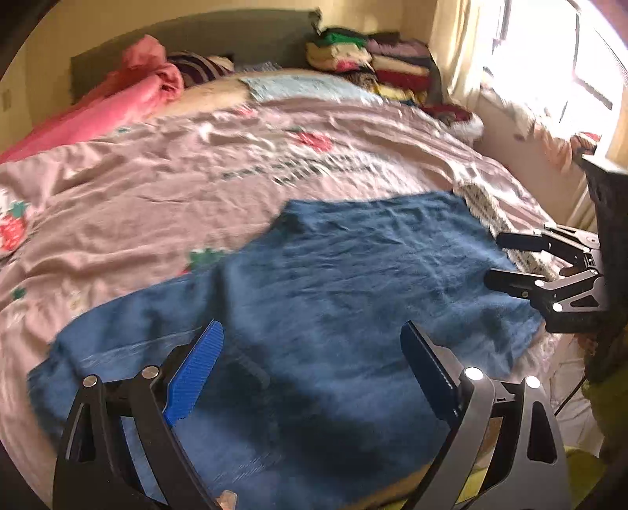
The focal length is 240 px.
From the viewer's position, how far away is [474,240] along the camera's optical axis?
0.753 ft

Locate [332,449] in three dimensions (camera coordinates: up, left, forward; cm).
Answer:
(-11.0, -1.2, 10.6)

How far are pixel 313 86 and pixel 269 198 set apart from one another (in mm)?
936

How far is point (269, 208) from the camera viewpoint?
0.792 feet

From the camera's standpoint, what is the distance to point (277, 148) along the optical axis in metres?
0.33

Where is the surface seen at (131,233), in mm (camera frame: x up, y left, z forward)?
(26, 190, 202)

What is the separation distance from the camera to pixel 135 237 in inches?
7.85

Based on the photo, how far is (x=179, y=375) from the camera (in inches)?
2.64

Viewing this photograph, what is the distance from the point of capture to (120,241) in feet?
0.64

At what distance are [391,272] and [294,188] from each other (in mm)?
147

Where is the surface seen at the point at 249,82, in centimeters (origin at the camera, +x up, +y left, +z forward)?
(80.5, 28.5, 86.3)

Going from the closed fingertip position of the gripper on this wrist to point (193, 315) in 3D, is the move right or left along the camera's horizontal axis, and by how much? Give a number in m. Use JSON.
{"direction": "left", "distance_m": 0.076}

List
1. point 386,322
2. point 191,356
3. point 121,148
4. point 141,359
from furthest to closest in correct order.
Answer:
point 121,148, point 386,322, point 141,359, point 191,356

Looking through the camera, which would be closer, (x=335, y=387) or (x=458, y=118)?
(x=335, y=387)

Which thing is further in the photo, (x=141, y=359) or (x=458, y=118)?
(x=458, y=118)

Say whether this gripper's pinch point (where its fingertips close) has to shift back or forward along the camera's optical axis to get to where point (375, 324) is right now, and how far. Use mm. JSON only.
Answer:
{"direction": "forward", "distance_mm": 28}

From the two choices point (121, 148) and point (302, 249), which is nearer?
point (302, 249)

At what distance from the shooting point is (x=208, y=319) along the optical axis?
14.1 centimetres

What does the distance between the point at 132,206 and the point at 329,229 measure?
232 millimetres

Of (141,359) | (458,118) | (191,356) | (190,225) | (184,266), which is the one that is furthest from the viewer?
(458,118)

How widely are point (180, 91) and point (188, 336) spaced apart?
3.407 feet

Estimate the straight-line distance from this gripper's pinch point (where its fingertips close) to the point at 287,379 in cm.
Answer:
3.9

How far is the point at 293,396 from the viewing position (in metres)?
0.12

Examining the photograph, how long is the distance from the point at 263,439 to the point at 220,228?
0.18 m

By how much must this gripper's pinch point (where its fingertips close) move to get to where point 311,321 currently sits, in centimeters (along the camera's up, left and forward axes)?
(-0.7, 0.0, 2.4)

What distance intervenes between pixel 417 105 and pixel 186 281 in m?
2.01

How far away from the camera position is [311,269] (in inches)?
7.17
